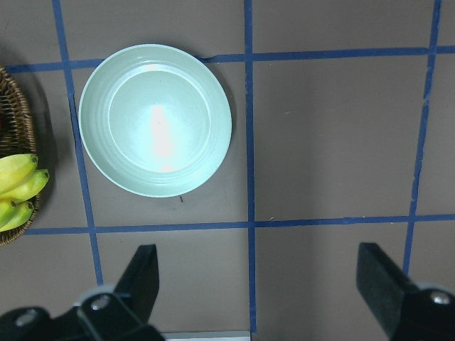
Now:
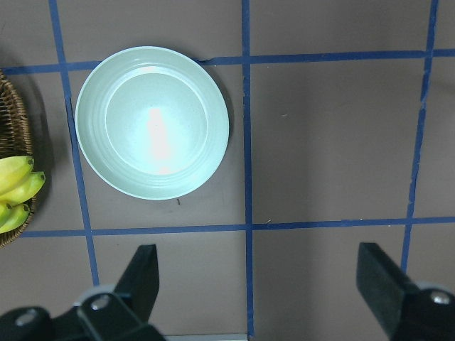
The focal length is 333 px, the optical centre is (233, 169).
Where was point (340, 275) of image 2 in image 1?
[342, 272]
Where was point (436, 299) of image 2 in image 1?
on the gripper
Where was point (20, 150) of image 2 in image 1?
[24, 148]
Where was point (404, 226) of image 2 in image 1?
[406, 223]
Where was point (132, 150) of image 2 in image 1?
[135, 148]
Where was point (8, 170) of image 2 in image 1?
[12, 168]
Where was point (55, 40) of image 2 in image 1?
[59, 38]
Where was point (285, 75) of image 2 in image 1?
[287, 73]
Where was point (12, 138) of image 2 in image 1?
[16, 136]
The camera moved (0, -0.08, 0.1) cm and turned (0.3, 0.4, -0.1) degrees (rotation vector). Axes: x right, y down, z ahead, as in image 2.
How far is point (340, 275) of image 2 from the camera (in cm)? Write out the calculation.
Same point in image 1: (342, 272)
Lens distortion: small
Corrected for the turn = (342, 272) rotated by (-0.3, -0.4, 0.1) degrees = (339, 274)
Parallax in x = 339 - 340 = -1 px, too small to triangulate
Depth by eye ≈ 51.6 cm
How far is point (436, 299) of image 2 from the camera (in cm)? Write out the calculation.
Same point in image 1: it moves with the camera, so can't triangulate
Depth by eye ≈ 9.7 cm
